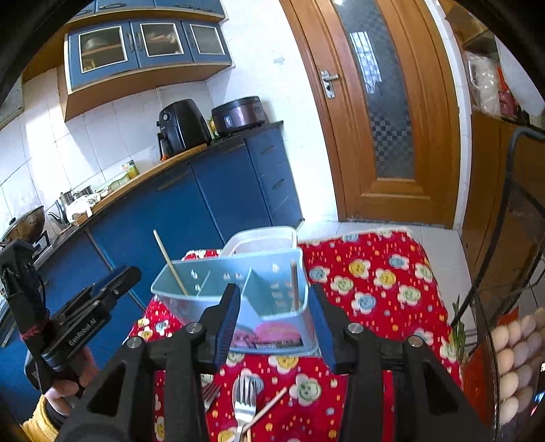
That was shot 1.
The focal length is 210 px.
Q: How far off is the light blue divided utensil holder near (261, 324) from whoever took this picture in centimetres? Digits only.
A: 20.9
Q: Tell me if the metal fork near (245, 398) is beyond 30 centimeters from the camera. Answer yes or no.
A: No.
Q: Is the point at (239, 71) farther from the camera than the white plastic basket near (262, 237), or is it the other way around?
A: point at (239, 71)
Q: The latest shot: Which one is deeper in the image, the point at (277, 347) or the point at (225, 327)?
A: point at (277, 347)
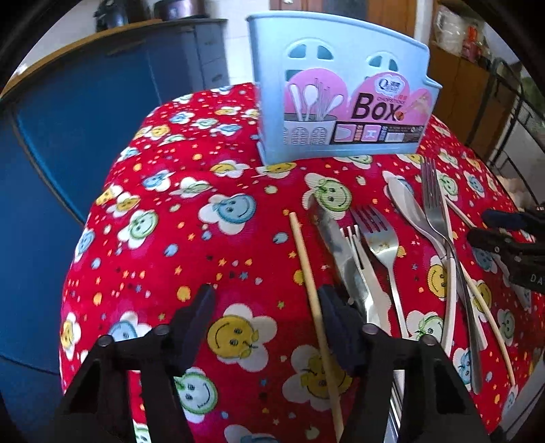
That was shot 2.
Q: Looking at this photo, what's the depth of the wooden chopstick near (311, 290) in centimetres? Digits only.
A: 11.7
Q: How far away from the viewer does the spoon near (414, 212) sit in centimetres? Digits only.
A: 14.2
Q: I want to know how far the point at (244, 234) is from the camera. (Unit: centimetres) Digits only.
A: 13.9
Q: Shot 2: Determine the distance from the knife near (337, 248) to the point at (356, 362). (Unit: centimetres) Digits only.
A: 7.2
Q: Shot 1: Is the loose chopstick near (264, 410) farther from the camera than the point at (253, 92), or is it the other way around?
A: point at (253, 92)
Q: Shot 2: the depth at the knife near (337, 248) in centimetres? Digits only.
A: 12.2
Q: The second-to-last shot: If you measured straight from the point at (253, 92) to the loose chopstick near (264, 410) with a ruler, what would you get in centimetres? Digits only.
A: 156.6
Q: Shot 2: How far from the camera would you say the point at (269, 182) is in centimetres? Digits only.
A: 15.6
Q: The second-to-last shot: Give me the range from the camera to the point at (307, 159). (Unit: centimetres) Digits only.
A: 133.8
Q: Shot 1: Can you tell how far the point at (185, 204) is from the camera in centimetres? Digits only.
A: 75.7
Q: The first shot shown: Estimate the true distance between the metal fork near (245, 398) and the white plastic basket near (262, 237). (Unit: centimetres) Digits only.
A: 27.7
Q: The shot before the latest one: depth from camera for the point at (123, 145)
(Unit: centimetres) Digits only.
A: 87.0
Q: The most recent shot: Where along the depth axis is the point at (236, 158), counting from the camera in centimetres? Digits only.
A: 20.5
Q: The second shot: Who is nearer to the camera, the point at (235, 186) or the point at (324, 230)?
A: point at (324, 230)
